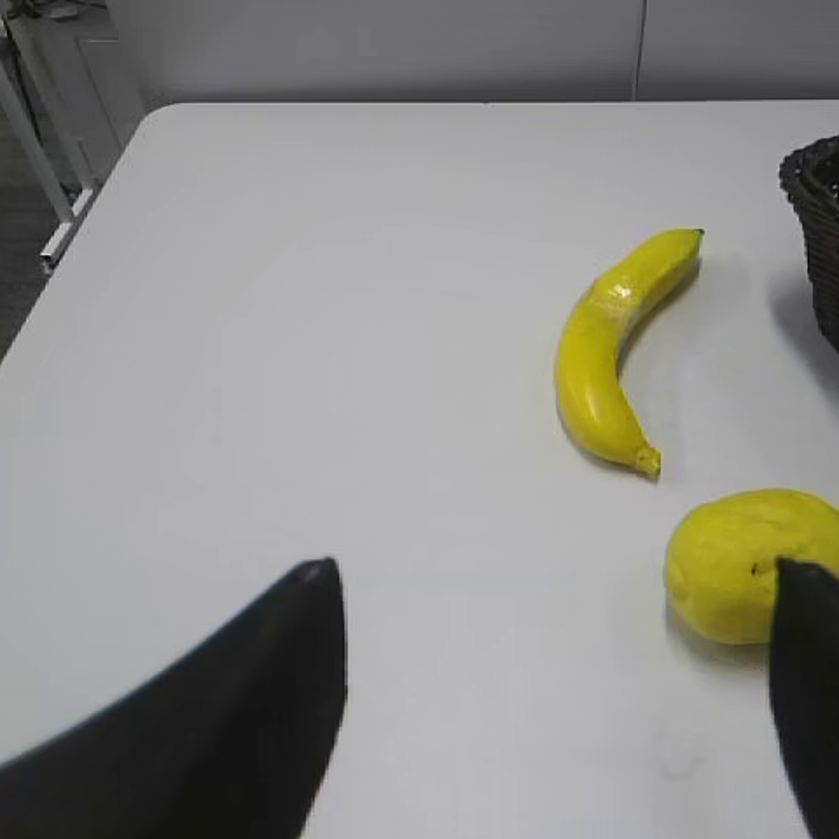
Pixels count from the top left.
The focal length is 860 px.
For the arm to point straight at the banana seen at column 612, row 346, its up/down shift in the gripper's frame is 6.9 cm down.
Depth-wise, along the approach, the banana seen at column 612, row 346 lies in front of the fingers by 35.4 cm.
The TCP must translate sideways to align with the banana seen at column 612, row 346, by 3.4 cm right.
